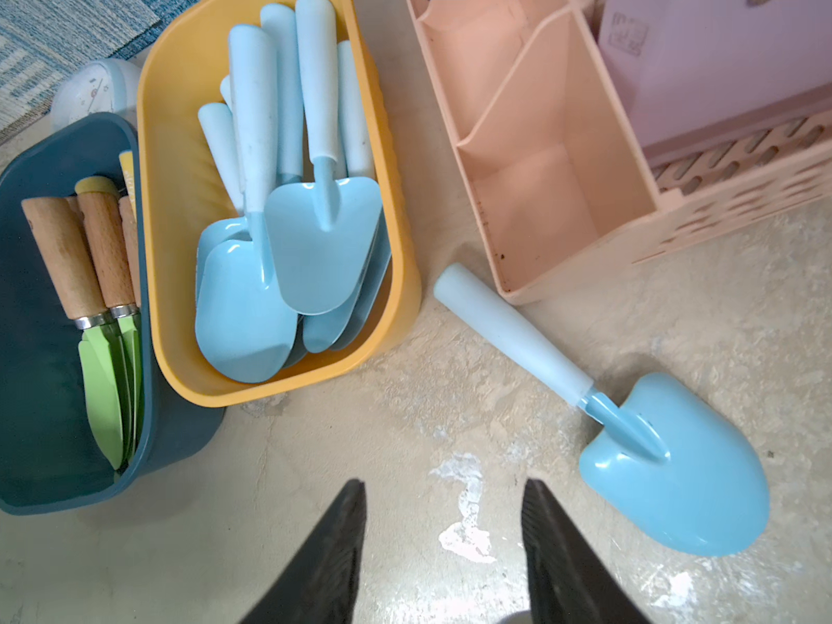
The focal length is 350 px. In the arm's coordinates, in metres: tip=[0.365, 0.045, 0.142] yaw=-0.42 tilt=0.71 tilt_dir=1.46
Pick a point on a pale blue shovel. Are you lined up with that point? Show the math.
Pale blue shovel: pixel (673, 470)
Going straight down, the gripper lands at: (498, 442)
Offset right in the image: about 0.088 m
Offset up in the image: about -0.007 m
Image right, in the arm's axes = (cos(yaw), sin(yaw)) = (cos(-0.42), sin(-0.42)) = (0.913, -0.408)
Image up, in the arm's axes = (-sin(yaw), cos(yaw)) = (0.408, 0.913)
Move = offset right * image right + offset up * image up = 0.088 * (0.913, -0.408) + (-0.007) * (0.408, 0.913) = (0.077, -0.042) m
Target = tip + move = (0.365, 0.045) + (0.077, -0.042) = (0.442, 0.003) m
Distance to move = sqrt(0.077^2 + (-0.042)^2) = 0.088 m
Lined up (within 0.02 m)? 0.088 >= 0.02, so no
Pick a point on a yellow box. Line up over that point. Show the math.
Yellow box: pixel (166, 226)
Going straight down, the gripper lands at: (498, 442)
Offset right in the image: about -0.209 m
Offset up in the image: about 0.126 m
Image right, in the arm's axes = (cos(yaw), sin(yaw)) = (cos(-0.42), sin(-0.42)) = (0.913, -0.408)
Image up, in the arm's axes = (-sin(yaw), cos(yaw)) = (0.408, 0.913)
Move = offset right * image right + offset up * image up = -0.209 * (0.913, -0.408) + 0.126 * (0.408, 0.913) = (-0.139, 0.200) m
Target = tip + move = (0.365, 0.045) + (-0.139, 0.200) = (0.226, 0.245) m
Distance to move = sqrt((-0.139)^2 + 0.200^2) = 0.244 m
Already lined up (within 0.02 m)? 0.244 >= 0.02, so no
